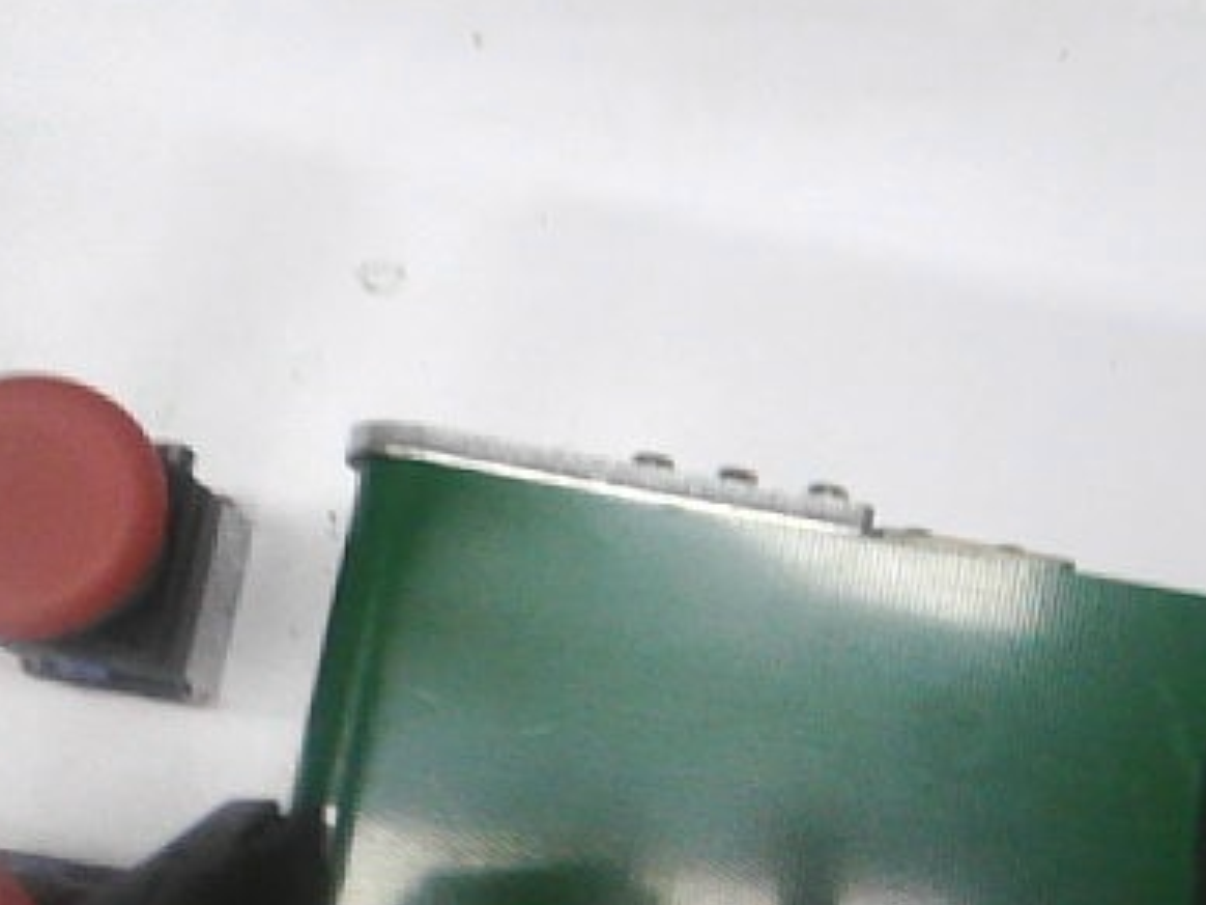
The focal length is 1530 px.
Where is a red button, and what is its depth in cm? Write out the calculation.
Position in the image: (23, 492)
Edge pixels: (23, 377), (23, 639)
Apparent span = 639 - 377 = 262 px
Real span ≈ 3.8 cm
Depth = focal length · real span / apparent span = 1530 · 3.8 / 262 = 22.2 cm
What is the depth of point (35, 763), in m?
0.28
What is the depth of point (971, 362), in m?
0.32
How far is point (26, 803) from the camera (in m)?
0.28
